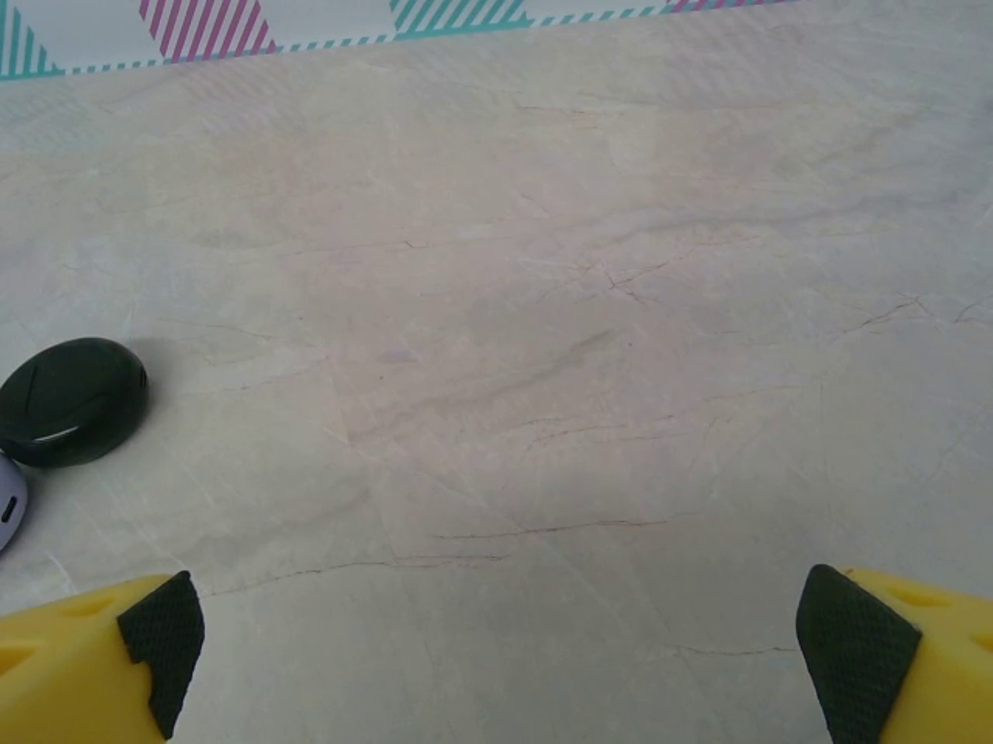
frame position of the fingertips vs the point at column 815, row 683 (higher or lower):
higher
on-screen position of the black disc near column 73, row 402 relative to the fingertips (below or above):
above
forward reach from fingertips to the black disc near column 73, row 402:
107 millimetres
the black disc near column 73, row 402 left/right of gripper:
left
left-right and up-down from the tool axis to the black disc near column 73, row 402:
left by 140 millimetres and down by 24 millimetres
